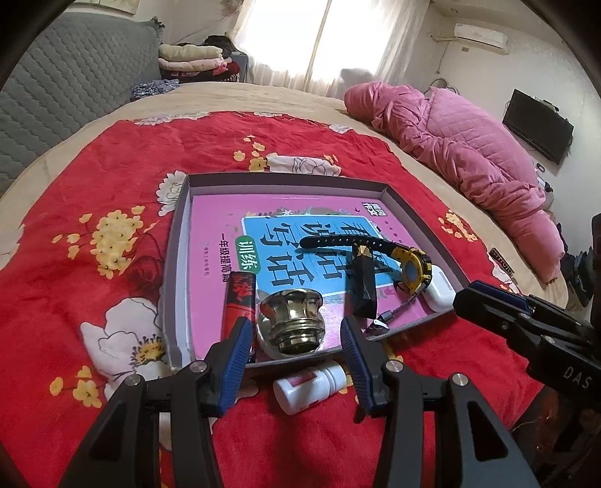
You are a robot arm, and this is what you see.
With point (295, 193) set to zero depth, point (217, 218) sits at -66 mm.
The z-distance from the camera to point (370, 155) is 525 mm.
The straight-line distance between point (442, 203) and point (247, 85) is 1445 mm.
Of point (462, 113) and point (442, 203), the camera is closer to point (442, 203).
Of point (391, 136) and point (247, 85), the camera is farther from point (247, 85).
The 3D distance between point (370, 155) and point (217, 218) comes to 455 mm.
